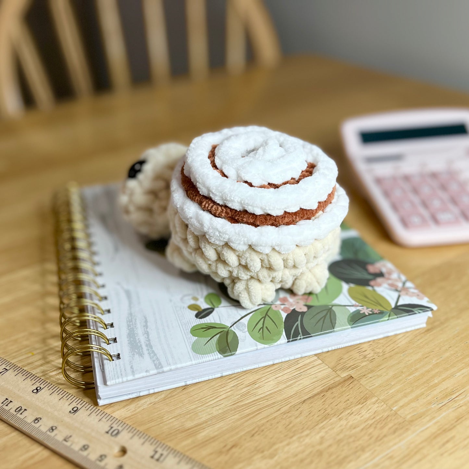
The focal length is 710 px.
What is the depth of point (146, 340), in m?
0.431
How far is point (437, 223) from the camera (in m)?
0.538
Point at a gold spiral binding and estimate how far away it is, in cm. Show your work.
Position in the image: (78, 288)
Endpoints: (69, 184), (86, 388)
Span in the image = sqrt((86 - 69)^2 + (388 - 184)^2) = 205 px
Physical span: about 13.9 cm
Depth = focal length * physical span / span in the image = 710 * 13.9 / 205 = 48.1 cm
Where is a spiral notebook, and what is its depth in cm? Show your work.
Position in the image: (199, 311)
Endpoints: (61, 300), (424, 320)
Span in the image = sqrt((424 - 61)^2 + (320 - 300)^2) = 364 px
Physical span: about 23.3 cm
Depth = focal length * physical span / span in the image = 710 * 23.3 / 364 = 45.4 cm
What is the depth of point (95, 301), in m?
0.464
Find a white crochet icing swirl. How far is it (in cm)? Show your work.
Position in the image: (258, 233)
Endpoints: (179, 215), (339, 226)
Span in the image = sqrt((339 - 179)^2 + (226 - 215)^2) = 160 px
Physical span: about 9.5 cm
Depth = focal length * physical span / span in the image = 710 * 9.5 / 160 = 42.2 cm
